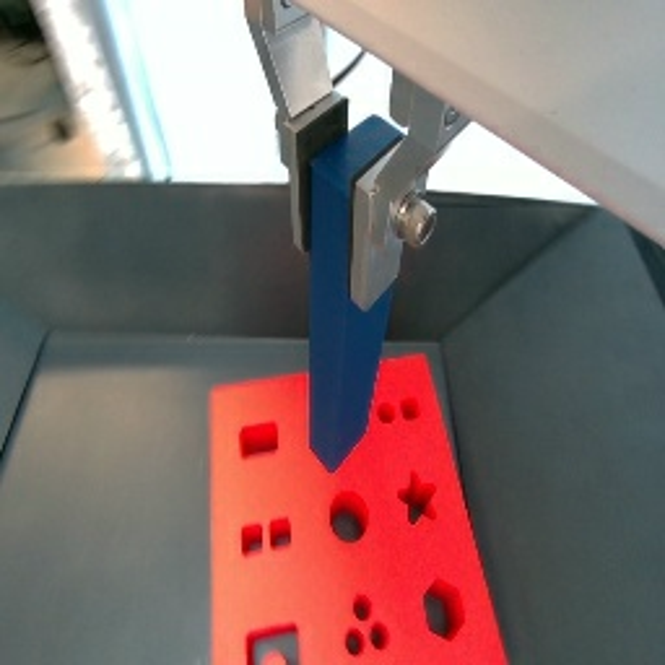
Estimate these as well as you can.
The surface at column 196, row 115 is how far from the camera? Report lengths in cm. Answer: 44.5
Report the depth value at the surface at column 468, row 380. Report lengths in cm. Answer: 46.2
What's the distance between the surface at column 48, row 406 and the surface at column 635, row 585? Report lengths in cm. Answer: 56.9
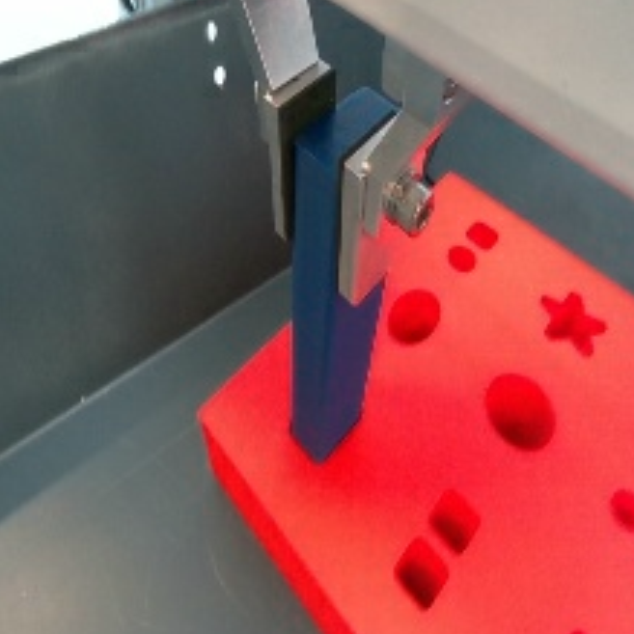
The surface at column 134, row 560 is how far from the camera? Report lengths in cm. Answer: 23.9
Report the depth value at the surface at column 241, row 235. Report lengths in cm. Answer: 31.9
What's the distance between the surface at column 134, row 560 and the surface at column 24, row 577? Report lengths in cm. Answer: 5.7
